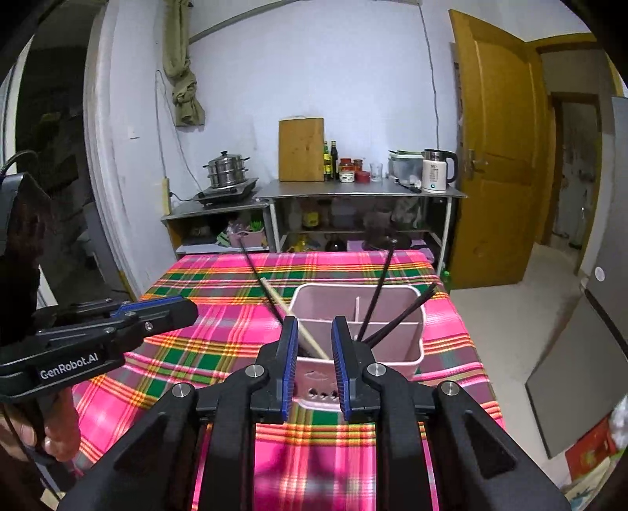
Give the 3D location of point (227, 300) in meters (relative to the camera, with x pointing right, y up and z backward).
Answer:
(-0.192, -0.081, -0.516)

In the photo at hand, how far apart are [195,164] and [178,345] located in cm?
168.6

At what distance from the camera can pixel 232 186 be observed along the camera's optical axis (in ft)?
4.42

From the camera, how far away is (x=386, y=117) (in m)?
1.38

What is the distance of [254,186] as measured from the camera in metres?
1.56

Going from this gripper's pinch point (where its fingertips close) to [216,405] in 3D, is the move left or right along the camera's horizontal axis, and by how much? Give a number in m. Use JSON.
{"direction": "left", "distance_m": 0.032}

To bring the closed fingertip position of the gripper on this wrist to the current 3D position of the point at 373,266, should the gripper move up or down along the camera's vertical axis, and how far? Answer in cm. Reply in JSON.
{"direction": "up", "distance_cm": 3.1}

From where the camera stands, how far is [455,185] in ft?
4.16

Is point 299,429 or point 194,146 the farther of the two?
point 194,146

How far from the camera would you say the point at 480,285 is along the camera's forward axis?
153.6 cm

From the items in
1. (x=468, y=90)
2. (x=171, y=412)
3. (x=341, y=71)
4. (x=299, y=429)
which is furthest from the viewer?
(x=341, y=71)

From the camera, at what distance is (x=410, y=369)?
0.22 metres

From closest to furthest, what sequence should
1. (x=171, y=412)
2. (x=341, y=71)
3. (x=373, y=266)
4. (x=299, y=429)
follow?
1. (x=171, y=412)
2. (x=299, y=429)
3. (x=373, y=266)
4. (x=341, y=71)

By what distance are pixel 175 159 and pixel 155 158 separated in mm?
211

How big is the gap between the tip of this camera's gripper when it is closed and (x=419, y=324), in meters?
0.17

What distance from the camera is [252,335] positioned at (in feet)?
1.37

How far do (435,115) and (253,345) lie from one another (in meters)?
1.79

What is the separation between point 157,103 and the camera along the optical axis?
107.4 cm

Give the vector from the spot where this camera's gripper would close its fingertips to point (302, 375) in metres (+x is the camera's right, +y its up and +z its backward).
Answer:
(-0.014, -0.090, -0.127)

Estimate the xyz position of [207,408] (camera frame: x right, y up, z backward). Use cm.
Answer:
(-3.4, -4.6, -6.3)

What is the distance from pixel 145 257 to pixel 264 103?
130.1 cm

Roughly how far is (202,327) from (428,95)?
6.075 feet

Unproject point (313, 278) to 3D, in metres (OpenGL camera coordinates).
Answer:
(0.002, -0.034, -0.575)

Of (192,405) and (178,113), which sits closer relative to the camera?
(192,405)

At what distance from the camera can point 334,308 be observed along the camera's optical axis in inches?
12.39

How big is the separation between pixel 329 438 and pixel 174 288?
532mm

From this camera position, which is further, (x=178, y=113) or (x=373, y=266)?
(x=178, y=113)
